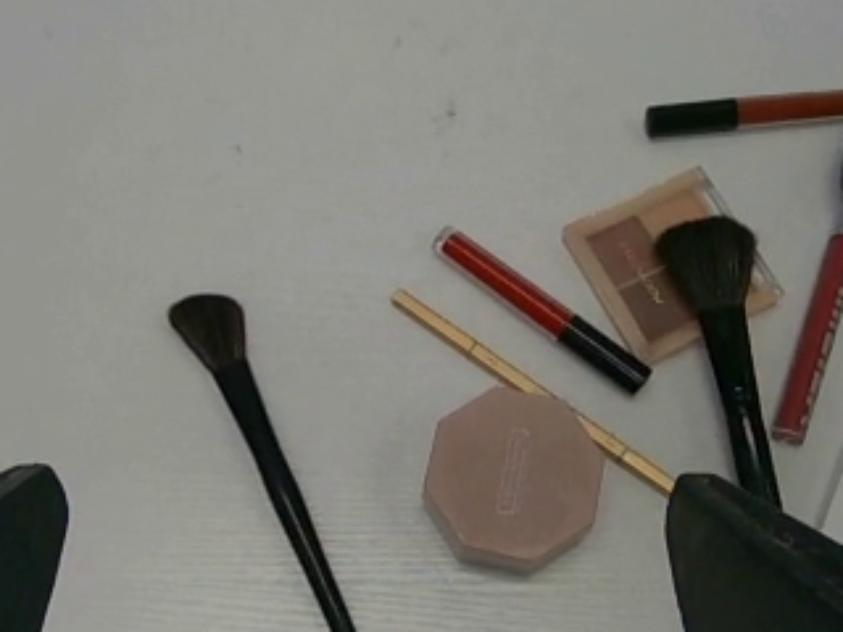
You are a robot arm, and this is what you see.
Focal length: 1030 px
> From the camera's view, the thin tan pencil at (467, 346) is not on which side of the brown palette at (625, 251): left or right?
right
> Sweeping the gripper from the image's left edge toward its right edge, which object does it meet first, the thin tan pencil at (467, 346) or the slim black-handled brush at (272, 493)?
the slim black-handled brush
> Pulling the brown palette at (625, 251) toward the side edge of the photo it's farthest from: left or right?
left
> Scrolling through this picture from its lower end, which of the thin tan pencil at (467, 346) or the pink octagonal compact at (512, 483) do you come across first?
the pink octagonal compact
